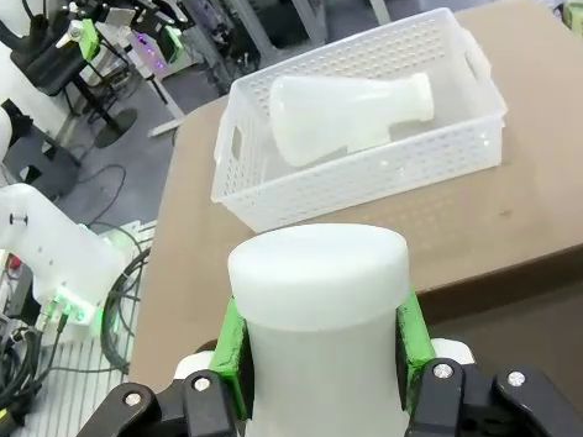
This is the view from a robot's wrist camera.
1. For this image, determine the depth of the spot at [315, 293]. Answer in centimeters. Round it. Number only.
12
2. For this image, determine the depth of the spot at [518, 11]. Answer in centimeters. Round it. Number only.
53
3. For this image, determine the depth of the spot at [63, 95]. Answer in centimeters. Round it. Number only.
338
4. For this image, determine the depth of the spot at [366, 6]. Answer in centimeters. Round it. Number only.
246
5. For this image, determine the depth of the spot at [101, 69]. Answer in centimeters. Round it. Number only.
345
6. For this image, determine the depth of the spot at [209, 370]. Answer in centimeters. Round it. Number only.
11
